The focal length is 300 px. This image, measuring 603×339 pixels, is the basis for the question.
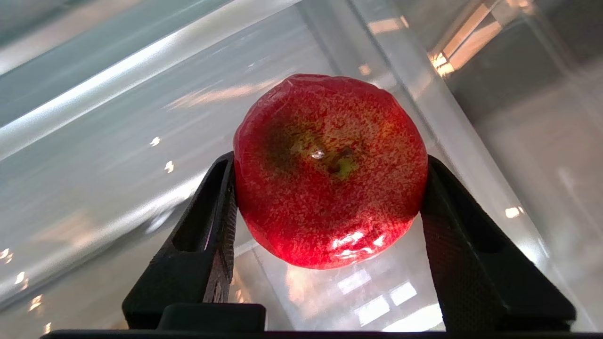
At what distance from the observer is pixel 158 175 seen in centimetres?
24.7

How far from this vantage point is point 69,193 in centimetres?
24.1

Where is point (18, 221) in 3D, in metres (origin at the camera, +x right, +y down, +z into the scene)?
(-0.226, 0.040, 0.240)

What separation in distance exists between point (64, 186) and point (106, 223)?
43mm

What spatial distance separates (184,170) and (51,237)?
11.9cm

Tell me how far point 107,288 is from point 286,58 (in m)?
0.271

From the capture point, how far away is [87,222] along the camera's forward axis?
0.245 metres

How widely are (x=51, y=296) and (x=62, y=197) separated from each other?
12.1 centimetres

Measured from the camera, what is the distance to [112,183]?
0.800ft

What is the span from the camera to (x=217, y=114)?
0.243 m

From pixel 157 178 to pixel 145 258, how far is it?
0.309 feet

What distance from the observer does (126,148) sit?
9.55 inches

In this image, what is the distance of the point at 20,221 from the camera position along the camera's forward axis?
24.0cm

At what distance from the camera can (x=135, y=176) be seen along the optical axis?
9.66 inches

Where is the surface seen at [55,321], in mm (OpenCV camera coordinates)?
(-236, 143, 288)

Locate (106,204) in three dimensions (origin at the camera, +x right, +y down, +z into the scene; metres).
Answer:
(-0.159, 0.027, 0.245)

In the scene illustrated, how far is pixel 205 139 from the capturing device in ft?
0.808
